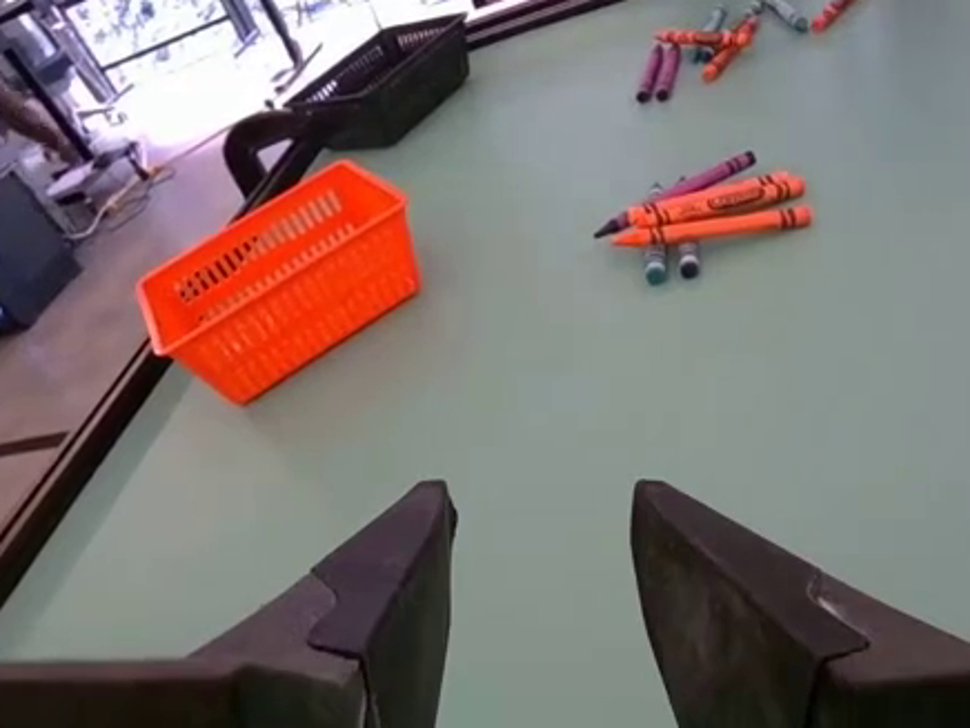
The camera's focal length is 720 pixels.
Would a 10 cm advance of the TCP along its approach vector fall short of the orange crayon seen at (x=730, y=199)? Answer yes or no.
yes
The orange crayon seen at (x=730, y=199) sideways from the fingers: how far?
Close to 11.7 cm right.
